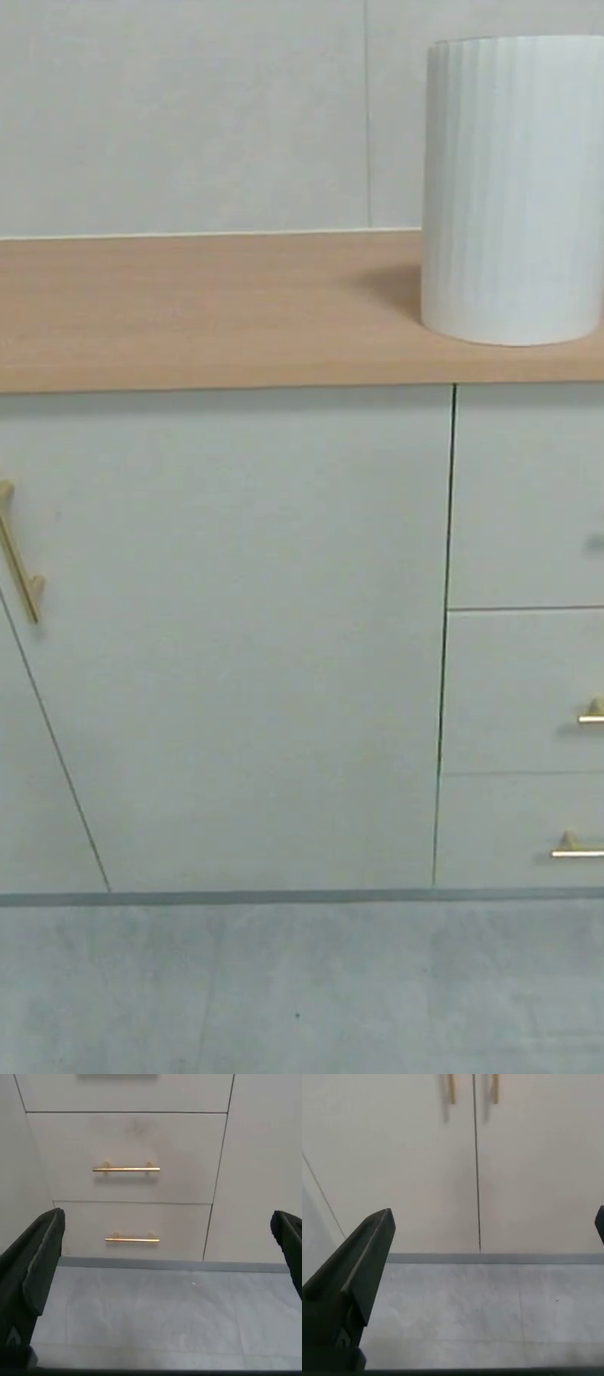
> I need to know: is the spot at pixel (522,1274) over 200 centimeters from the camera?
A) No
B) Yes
A) No
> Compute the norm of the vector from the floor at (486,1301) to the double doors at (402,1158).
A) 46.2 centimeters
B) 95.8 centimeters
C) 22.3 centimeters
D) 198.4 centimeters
A) 46.2 centimeters
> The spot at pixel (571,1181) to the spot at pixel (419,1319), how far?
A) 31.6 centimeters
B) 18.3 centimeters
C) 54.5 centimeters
C) 54.5 centimeters
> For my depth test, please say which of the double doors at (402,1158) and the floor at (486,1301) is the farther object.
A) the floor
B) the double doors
A) the floor
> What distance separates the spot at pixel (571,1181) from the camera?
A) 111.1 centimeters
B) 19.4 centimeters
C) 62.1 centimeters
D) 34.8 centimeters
C) 62.1 centimeters
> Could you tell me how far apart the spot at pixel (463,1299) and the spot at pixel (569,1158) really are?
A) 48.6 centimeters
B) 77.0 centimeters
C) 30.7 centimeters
A) 48.6 centimeters
